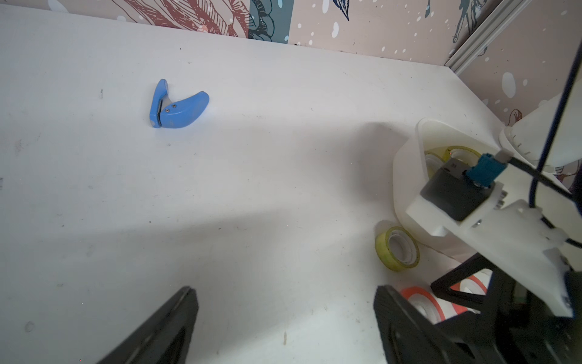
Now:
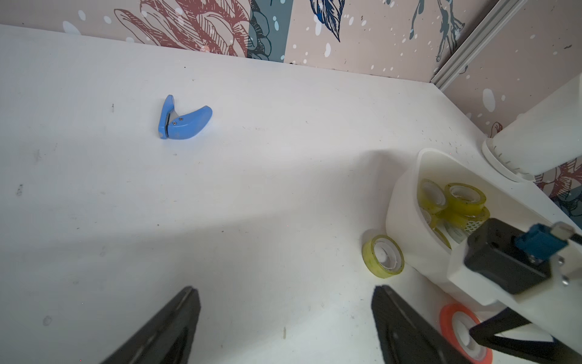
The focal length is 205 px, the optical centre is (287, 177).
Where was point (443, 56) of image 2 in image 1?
[461, 36]
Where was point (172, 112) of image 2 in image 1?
[165, 98]
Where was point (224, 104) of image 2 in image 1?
[221, 88]
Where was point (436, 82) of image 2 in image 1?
[451, 65]
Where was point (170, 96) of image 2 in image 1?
[163, 81]
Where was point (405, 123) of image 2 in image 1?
[417, 110]
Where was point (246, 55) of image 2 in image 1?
[247, 36]
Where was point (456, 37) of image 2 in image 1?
[477, 15]
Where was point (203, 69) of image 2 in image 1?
[200, 51]
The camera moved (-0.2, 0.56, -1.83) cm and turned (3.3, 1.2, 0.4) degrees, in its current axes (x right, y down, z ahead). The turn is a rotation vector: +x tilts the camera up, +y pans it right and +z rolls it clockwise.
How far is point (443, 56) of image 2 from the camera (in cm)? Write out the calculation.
In image 1: (461, 36)
Lens distortion: small, but non-square pixels can throw off triangulation
Estimated depth ≈ 66.6 cm
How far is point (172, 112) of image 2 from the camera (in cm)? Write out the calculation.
In image 1: (165, 98)
Lens distortion: small
With the camera's turn undone = (165, 98) rotated by (-3.3, -1.2, -0.4) degrees = (161, 111)
Parallax in x = 161 - 172 = -11 px
Pixels from centre = 161 - 287 = -126 px
Depth = (focal length * move right - pixels from centre * move ahead) / parallax = (205 * (-0.2) - (-126) * (-1.83)) / (-11) = (-41 - 230.58) / (-11) = -271.58 / (-11) = 24.7 cm
